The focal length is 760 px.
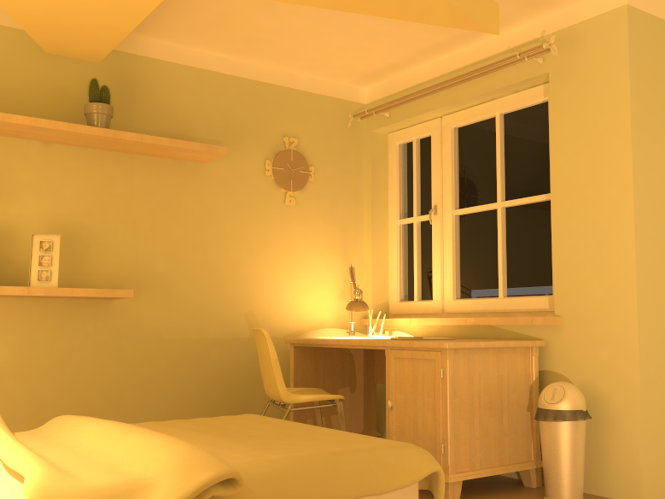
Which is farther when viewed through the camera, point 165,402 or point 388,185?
point 388,185

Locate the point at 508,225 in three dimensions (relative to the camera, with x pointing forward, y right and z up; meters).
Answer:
(4.27, 1.00, 0.14)

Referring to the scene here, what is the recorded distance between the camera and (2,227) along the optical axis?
3.77 metres

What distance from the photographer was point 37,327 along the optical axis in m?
3.82

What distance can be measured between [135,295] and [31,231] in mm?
629

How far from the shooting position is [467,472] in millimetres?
3432

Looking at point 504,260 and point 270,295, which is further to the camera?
point 270,295

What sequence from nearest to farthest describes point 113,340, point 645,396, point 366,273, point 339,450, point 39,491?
point 39,491
point 339,450
point 645,396
point 113,340
point 366,273

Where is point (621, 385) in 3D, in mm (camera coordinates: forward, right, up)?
(3455, 1328, -627)

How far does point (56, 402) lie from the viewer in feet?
12.6

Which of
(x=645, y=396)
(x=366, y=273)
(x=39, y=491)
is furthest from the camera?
(x=366, y=273)

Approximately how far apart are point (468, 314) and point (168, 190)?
188cm

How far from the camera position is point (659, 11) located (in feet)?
12.2

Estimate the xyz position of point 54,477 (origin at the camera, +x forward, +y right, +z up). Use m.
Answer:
(1.77, -0.65, -0.53)

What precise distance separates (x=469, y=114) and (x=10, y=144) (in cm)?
255

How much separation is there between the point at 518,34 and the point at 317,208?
1.62 m

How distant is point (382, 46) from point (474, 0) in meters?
1.07

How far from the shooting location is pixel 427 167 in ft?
16.0

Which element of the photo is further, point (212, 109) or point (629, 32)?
point (212, 109)

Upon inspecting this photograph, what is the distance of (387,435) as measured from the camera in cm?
373

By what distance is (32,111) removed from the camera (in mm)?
3901

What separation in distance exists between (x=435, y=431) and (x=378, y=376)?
4.43ft

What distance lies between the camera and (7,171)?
3.81 meters
